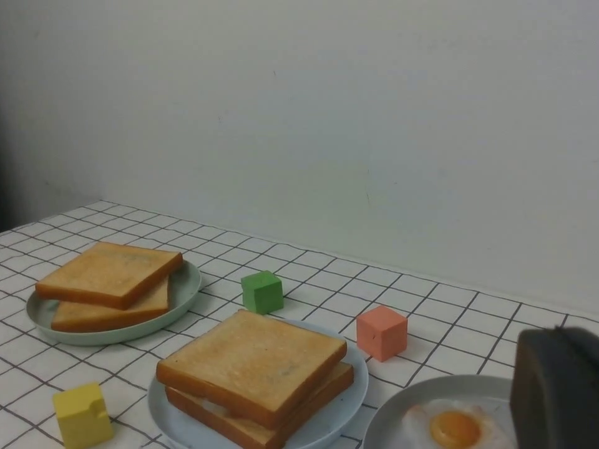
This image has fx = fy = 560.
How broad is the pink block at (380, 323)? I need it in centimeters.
4.9 centimeters

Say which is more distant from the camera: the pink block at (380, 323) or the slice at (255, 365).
the pink block

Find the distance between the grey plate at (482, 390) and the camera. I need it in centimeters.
47.9 centimeters

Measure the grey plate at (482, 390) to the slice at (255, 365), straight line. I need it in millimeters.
192 millimeters

